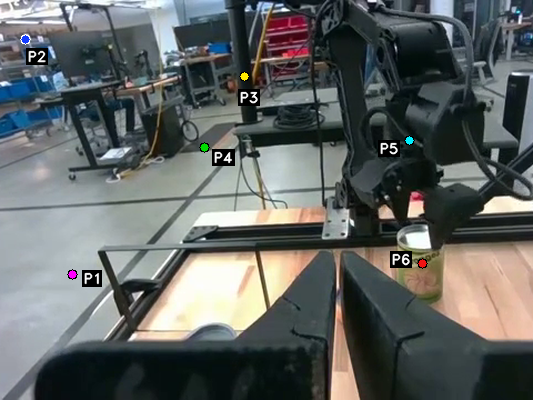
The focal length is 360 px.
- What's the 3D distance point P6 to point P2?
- roughly 5.91 m
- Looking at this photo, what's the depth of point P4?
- roughly 4.67 m
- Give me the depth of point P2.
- roughly 4.91 m
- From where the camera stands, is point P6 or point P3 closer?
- point P6
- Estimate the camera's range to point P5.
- roughly 0.41 m
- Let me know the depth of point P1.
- roughly 2.40 m
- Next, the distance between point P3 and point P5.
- roughly 0.73 m
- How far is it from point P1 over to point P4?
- roughly 2.58 m
